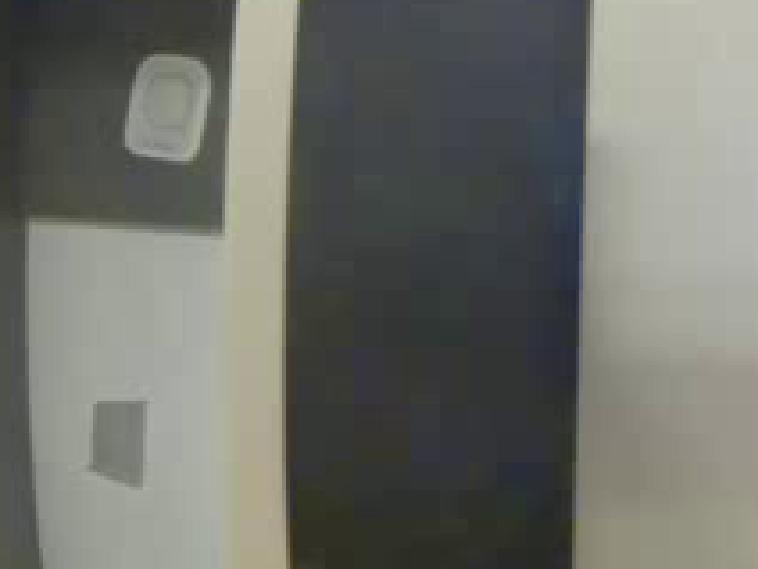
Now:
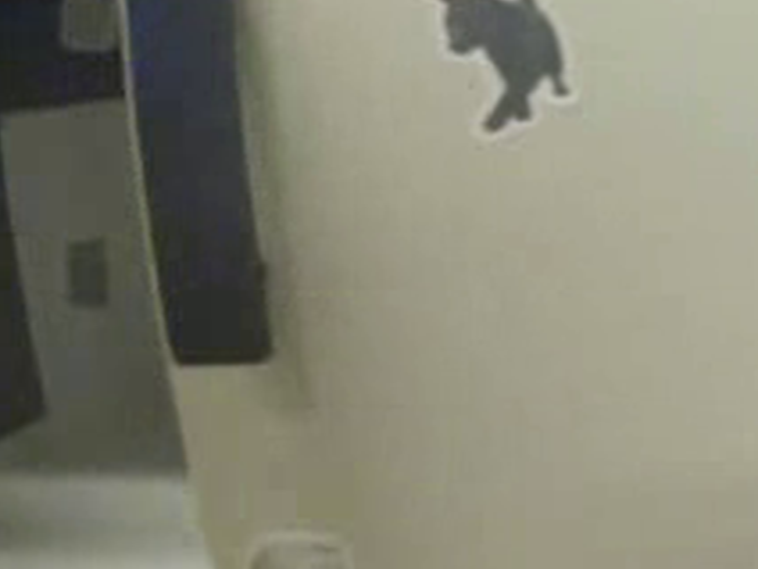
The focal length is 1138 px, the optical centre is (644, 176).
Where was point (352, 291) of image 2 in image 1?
out of view
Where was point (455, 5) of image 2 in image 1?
out of view
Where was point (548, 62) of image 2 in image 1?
out of view
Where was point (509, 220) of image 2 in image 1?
out of view
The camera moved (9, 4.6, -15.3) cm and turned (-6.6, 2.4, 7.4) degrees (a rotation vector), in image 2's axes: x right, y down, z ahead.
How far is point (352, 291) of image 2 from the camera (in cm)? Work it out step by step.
Same point in image 1: out of view, so can't triangulate
Estimated depth ≈ 30.7 cm
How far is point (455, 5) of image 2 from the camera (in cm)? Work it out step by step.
Same point in image 1: out of view, so can't triangulate
Estimated depth ≈ 30.0 cm
